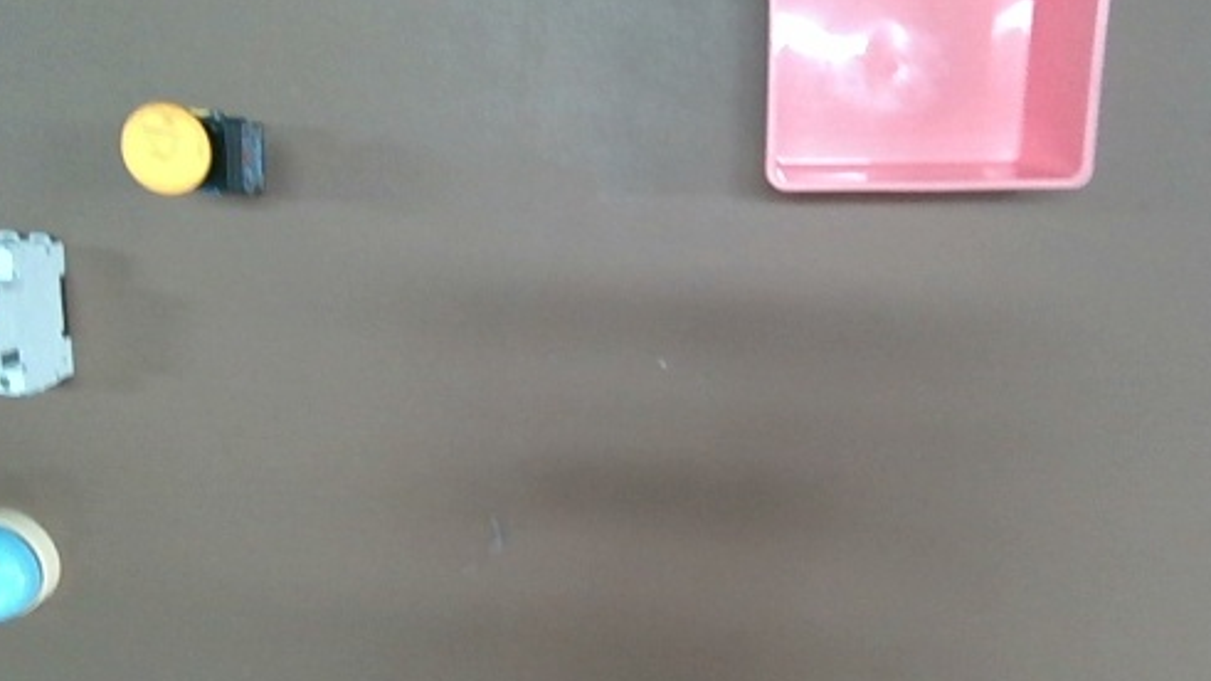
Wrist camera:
Query: the yellow cap near <168, 149>, width
(A) 39 mm
(B) 20 mm
Result: A
